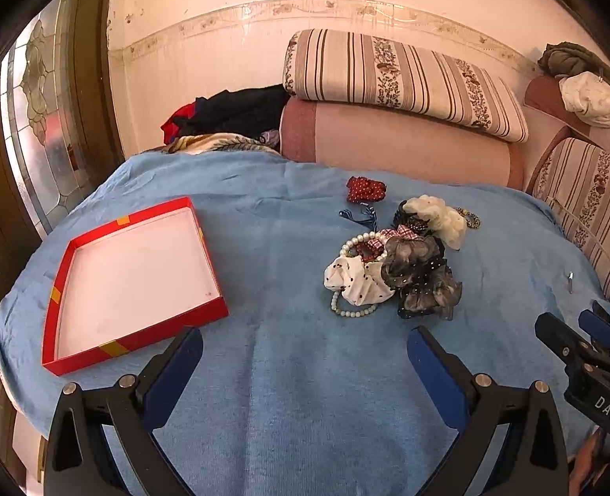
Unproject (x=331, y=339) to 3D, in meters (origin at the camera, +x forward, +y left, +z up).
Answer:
(0.233, -0.027, -0.093)

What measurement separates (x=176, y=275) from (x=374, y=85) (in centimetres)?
58.5

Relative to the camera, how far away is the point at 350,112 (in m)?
0.567

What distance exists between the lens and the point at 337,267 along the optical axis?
261 mm

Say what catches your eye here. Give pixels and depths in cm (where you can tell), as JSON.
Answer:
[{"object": "white dotted scrunchie", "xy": [355, 284], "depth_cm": 24.2}, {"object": "empty red tray", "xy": [127, 278], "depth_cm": 26.8}, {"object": "blue blanket", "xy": [308, 389], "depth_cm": 18.9}, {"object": "pearl bracelet", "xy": [353, 310]}]

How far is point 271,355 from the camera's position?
215mm

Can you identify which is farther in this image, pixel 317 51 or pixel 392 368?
pixel 317 51

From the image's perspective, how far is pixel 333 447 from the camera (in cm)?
14.7

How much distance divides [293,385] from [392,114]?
651mm

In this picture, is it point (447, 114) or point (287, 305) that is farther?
point (447, 114)

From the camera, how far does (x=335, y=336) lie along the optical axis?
0.237 m

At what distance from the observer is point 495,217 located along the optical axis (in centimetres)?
43.9

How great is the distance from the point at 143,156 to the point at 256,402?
72.9 centimetres

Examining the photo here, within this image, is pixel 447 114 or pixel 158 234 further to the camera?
pixel 447 114

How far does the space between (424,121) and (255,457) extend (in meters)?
0.754

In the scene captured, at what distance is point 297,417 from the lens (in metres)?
0.168

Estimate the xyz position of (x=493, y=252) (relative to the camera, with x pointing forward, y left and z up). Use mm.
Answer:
(346, -345, -4)

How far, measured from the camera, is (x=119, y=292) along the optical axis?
0.248 m
